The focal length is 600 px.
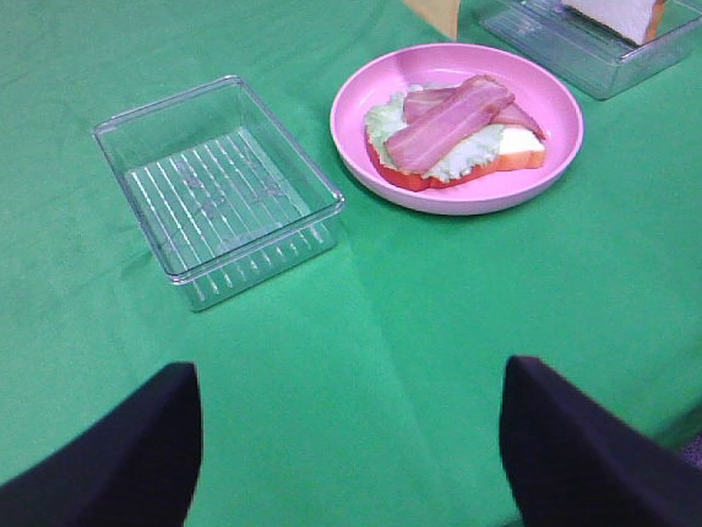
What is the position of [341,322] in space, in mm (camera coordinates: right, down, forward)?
(-7, 41, 422)

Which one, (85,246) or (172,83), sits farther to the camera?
(172,83)

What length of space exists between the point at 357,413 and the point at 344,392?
0.016m

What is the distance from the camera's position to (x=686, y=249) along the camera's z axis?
1.482 ft

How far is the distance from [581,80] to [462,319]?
0.296m

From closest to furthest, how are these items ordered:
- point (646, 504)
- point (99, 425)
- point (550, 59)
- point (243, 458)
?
1. point (646, 504)
2. point (99, 425)
3. point (243, 458)
4. point (550, 59)

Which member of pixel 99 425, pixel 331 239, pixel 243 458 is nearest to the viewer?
pixel 99 425

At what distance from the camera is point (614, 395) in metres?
0.383

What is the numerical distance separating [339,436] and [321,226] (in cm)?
14.9

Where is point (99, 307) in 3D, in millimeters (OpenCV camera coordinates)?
(-181, 31, 439)

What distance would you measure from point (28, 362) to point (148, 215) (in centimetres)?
14.3

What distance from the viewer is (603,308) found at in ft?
1.386

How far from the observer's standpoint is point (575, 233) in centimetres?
46.5

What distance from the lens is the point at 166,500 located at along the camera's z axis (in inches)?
3.98

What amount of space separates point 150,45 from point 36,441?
44.5 cm

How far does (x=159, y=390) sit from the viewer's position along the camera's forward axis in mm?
102

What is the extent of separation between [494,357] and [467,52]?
1.024ft

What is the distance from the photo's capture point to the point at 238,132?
1.818 ft

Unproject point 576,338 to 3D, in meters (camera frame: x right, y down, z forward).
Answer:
(0.150, 0.050, 0.408)

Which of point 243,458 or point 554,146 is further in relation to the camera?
point 554,146

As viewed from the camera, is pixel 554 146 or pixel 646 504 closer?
pixel 646 504

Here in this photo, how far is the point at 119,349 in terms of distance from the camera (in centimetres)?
41.6

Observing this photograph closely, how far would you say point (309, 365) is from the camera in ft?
1.320
